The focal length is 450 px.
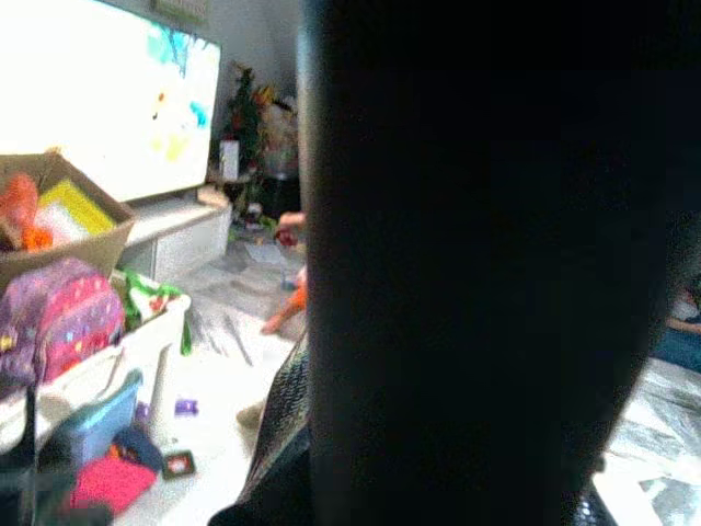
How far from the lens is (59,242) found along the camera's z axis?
36.54 inches

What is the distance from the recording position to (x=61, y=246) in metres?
0.846

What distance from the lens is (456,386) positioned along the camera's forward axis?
62 mm

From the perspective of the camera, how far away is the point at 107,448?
1029mm

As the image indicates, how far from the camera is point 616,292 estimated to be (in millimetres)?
58

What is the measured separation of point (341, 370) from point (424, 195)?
1.13 inches

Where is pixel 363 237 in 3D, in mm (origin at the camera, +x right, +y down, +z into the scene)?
(2, -3, 59)

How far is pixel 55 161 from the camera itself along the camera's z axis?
1.007 meters

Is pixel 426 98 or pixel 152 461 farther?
pixel 152 461

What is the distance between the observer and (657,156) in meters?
0.054

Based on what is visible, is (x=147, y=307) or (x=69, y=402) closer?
(x=69, y=402)

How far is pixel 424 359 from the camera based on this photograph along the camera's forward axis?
0.062 meters

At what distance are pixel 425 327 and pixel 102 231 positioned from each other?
40.08 inches

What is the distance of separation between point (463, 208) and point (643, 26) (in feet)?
0.093

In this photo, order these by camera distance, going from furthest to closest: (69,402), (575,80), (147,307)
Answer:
1. (147,307)
2. (69,402)
3. (575,80)

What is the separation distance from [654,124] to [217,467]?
122.4 cm

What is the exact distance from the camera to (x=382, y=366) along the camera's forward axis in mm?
64

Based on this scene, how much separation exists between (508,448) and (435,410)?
13 millimetres

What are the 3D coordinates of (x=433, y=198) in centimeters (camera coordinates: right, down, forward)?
(1.1, -0.7, 5.6)

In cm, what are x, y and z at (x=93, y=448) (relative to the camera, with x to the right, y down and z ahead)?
(-56.1, 42.2, 97.5)

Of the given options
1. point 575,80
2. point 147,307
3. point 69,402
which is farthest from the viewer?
point 147,307

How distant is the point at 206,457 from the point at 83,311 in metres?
0.537
